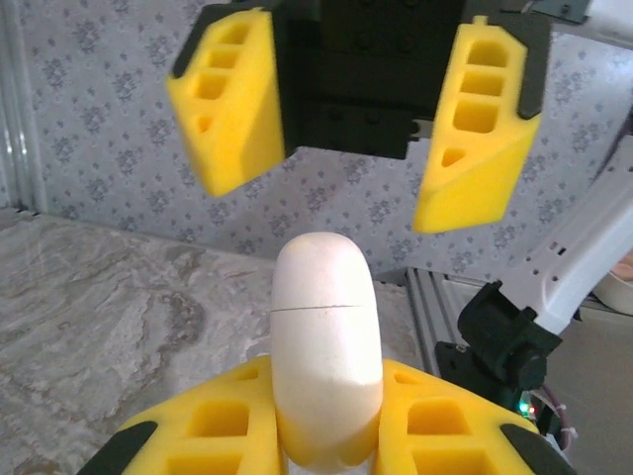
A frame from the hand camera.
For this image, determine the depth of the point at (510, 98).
3.7 inches

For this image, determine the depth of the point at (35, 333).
16.9 inches

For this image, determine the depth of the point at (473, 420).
2.5 inches

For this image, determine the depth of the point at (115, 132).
26.4 inches

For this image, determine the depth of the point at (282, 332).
2.7 inches

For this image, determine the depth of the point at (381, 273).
29.4 inches

